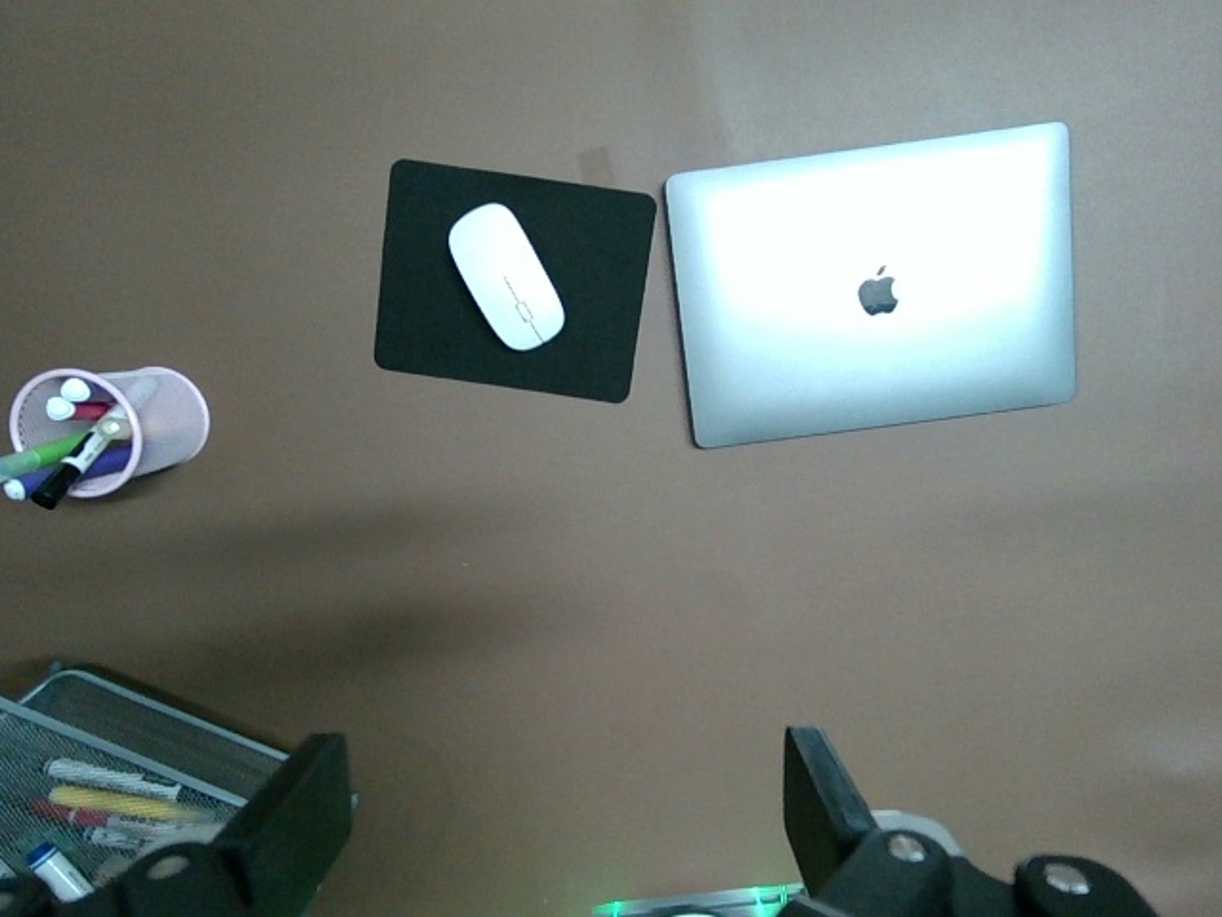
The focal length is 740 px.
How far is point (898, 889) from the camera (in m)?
0.10
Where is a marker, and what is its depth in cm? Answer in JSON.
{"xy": [117, 457], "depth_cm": 53.3}
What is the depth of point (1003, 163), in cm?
54.9
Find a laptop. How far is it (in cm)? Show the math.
Location: (884, 285)
Edge pixels: (679, 312), (1070, 261)
Size in pixels = sqrt((1070 - 679)^2 + (312 - 261)^2) = 394 px
Physical size: about 30.0 cm
Distance from the camera = focal length * physical size / size in pixels = 740 * 30.0 / 394 = 56.3 cm
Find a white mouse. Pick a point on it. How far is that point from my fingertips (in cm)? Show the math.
Where the fingertips would meet: pixel (570, 746), depth: about 16.4 cm
White mouse: pixel (503, 272), depth: about 55.4 cm
Ahead = object depth - fingertip depth = 55.4 - 16.4 = 39.0 cm
Right of the fingertips: about -7.5 cm
Down from the fingertips: about -20.8 cm
Total distance = sqrt(ahead^2 + right^2 + down^2) = sqrt(39.0^2 + (-7.5)^2 + (-20.8)^2) = 44.8 cm
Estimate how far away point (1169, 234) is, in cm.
56.1
